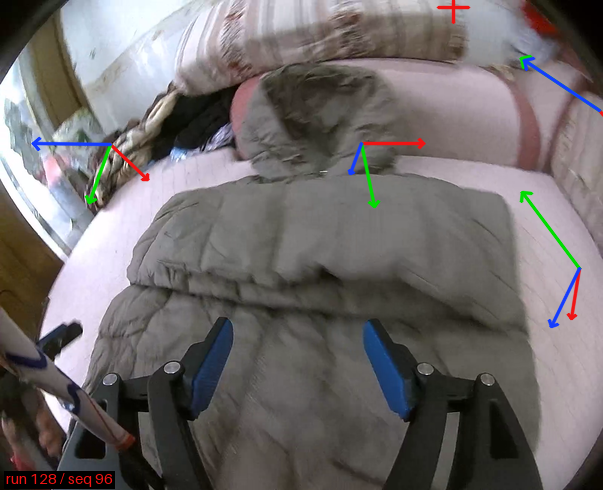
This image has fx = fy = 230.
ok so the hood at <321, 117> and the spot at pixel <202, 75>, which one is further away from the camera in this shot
The spot at pixel <202, 75>.
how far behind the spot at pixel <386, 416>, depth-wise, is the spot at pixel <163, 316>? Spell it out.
Four inches.
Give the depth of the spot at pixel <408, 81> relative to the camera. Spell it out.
Thirteen inches.
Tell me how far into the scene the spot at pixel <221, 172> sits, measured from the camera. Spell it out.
Twenty inches.
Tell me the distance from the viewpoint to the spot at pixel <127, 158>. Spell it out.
Twenty-two inches.
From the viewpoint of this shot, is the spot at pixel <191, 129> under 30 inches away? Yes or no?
Yes.
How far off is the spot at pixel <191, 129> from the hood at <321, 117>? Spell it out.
Seventeen inches.
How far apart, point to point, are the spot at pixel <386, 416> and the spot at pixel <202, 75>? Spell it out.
Twenty-nine inches.
